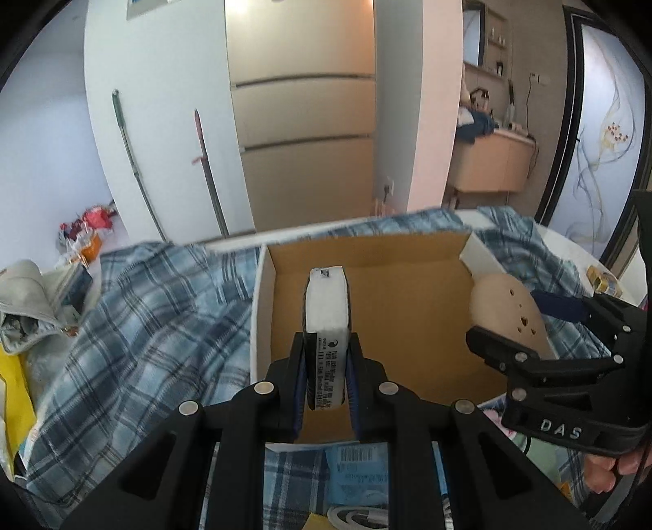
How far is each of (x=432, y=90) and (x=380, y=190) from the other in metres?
0.728

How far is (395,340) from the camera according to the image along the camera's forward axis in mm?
206

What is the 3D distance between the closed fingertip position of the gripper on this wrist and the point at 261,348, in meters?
0.062

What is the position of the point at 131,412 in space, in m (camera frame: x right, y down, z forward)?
(-0.150, 0.106, 0.127)

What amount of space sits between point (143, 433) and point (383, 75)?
156.8cm

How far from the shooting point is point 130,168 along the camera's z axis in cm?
102.4

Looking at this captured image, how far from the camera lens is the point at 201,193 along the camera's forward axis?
4.263 feet

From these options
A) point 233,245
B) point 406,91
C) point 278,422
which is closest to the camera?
point 278,422

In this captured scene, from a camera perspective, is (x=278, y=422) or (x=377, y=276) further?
(x=377, y=276)

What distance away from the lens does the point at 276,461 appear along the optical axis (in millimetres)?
135

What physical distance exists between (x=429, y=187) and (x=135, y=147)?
1651 mm

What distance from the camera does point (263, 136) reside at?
769mm

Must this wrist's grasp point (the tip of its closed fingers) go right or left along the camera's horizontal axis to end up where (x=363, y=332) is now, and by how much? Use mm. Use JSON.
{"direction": "right", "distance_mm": 33}

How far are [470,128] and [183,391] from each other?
1.421 m

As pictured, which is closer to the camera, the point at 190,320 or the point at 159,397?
the point at 159,397

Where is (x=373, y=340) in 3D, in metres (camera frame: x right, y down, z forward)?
(0.041, 0.056, 0.207)

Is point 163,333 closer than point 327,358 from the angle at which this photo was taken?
No

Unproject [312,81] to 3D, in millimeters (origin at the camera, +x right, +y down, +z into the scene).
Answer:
(-45, -660, 669)

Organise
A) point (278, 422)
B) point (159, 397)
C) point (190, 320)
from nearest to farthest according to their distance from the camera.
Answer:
point (278, 422), point (159, 397), point (190, 320)

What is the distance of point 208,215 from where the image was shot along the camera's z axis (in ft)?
4.619

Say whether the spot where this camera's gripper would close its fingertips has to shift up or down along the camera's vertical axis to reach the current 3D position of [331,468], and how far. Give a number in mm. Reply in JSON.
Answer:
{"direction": "down", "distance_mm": 80}

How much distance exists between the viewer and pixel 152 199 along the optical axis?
120.8 centimetres

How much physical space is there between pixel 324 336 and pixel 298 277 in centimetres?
16.7

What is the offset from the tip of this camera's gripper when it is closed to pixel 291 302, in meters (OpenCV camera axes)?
(-0.033, -0.009, 0.108)

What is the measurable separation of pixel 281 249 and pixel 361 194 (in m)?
0.862

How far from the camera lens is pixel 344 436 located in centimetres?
14.7

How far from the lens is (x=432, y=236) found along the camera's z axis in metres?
0.259
